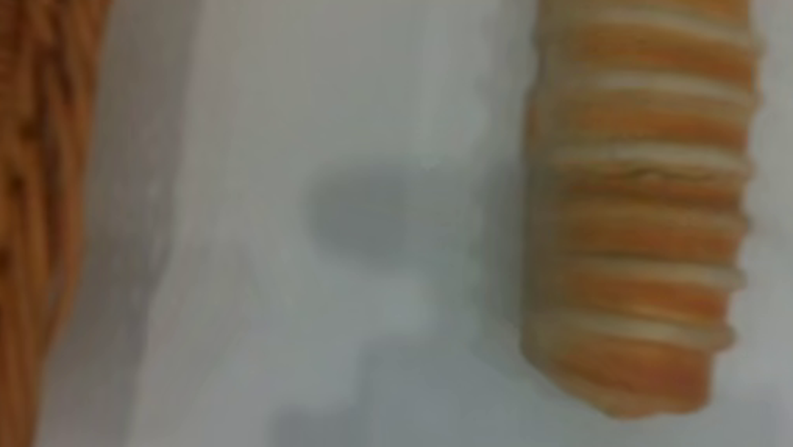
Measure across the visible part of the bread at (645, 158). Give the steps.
True size ≈ 6.3 cm
Opposite edges: (523, 148), (752, 168)
Apparent size = √((752 - 523)² + (168 - 148)²) = 230 px
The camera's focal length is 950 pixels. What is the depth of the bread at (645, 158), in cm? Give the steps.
Distance from the camera = focal length · true size / apparent size = 950 · 6.3 / 230 = 26.0 cm
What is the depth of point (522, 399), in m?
0.285
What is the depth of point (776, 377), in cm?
29.8
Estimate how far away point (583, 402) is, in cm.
28.8
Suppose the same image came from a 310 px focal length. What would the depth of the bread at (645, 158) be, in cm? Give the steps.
Distance from the camera = focal length · true size / apparent size = 310 · 6.3 / 230 = 8.5 cm
